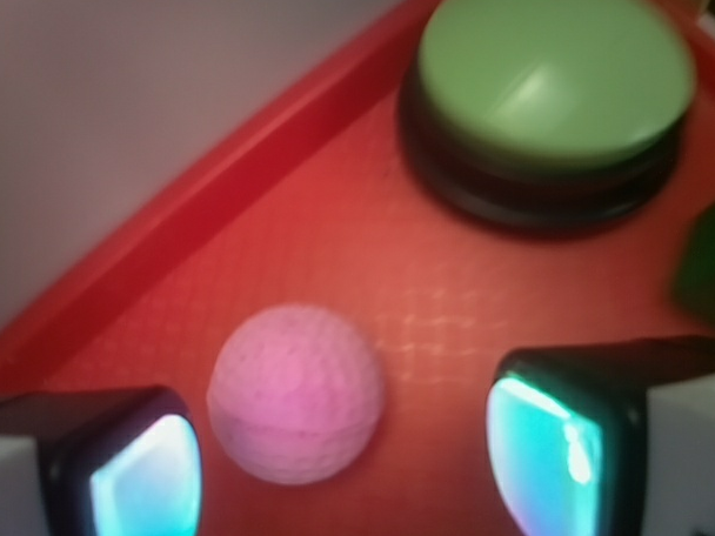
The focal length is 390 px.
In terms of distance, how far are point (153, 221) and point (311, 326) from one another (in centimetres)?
6.6

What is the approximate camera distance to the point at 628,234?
113 millimetres

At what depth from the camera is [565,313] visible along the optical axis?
0.110 metres

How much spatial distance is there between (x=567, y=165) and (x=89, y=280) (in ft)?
0.465

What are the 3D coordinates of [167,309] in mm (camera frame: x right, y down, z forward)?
(-64, 14, 128)

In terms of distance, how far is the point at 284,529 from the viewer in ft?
0.340

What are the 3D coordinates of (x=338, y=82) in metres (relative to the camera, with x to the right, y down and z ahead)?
(-0.006, -0.061, 0.127)

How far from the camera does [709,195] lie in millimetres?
112

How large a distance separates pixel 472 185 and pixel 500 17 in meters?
0.046

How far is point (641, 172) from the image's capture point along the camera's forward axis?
100 mm

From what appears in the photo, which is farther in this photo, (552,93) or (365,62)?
(365,62)

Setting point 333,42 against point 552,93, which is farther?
point 333,42

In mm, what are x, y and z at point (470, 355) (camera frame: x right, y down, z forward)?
(32, 25, 110)

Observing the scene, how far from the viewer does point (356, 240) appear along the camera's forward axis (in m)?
0.126

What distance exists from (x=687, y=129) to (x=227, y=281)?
160mm

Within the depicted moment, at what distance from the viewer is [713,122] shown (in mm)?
120

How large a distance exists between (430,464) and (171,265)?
0.338ft

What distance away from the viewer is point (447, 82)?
0.099m

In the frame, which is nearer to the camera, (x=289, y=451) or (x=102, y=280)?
(x=289, y=451)

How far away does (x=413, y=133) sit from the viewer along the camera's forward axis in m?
0.115

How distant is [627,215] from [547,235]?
0.99 inches
